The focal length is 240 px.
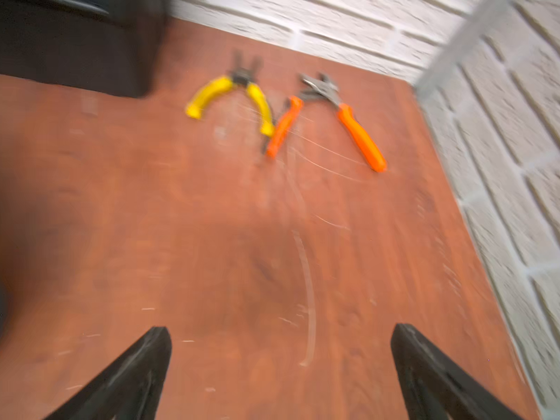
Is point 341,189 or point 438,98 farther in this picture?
point 438,98

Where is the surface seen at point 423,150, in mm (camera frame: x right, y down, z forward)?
(256, -99, 411)

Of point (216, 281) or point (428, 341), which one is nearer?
point (428, 341)

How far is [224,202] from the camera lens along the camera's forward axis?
264 mm

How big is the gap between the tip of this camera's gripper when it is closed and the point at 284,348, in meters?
0.14

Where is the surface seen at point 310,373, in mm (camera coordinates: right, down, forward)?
(28, 140, 216)

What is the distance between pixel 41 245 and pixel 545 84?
59.7cm

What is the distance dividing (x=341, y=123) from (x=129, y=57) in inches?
11.30

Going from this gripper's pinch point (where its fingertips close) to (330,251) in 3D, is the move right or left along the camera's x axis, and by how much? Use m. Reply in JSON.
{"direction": "right", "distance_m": 0.056}

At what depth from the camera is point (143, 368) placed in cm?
8.0

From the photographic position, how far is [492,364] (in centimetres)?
27.6

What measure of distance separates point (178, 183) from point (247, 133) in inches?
4.35

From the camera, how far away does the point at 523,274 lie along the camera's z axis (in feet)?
1.01

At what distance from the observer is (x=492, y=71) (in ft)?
1.21

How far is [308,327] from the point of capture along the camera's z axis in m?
0.23

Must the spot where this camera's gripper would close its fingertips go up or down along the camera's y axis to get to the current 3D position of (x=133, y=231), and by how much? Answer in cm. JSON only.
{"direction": "up", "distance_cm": 3.1}

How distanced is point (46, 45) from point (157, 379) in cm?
30.6

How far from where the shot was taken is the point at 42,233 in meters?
0.21

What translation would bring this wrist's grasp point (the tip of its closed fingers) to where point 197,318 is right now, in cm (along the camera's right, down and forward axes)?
(-7.6, 3.9, 11.5)

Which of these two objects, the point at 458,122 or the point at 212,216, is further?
the point at 458,122

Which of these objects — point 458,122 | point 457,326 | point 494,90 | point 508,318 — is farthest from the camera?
point 458,122

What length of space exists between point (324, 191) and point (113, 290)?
0.24m

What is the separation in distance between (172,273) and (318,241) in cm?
15.6

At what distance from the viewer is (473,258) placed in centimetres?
33.8

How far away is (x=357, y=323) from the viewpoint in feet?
0.81

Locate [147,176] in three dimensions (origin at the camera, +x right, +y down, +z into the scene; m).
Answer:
(-0.140, -0.033, 0.253)

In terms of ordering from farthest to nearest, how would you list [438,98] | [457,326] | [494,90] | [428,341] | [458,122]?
[438,98], [458,122], [494,90], [457,326], [428,341]
